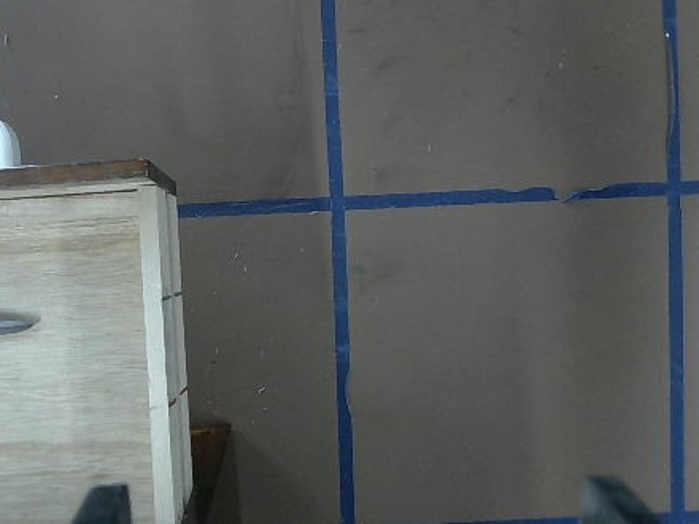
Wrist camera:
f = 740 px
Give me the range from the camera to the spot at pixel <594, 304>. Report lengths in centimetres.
54.5
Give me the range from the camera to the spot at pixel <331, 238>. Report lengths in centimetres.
52.5
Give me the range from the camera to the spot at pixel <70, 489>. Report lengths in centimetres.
39.7
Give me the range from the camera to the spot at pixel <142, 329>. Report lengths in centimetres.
39.9
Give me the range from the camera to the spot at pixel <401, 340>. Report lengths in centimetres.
53.6
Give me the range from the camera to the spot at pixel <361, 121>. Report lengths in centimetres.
52.0
